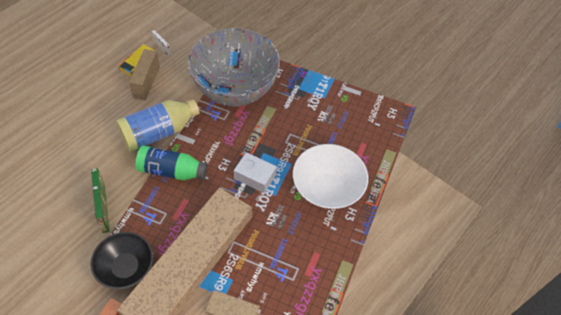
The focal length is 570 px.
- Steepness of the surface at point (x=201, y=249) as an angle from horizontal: 0 degrees
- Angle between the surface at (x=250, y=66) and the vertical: 40 degrees
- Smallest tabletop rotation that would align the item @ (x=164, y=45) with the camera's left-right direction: 50 degrees
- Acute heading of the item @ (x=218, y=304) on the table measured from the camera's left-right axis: 19 degrees
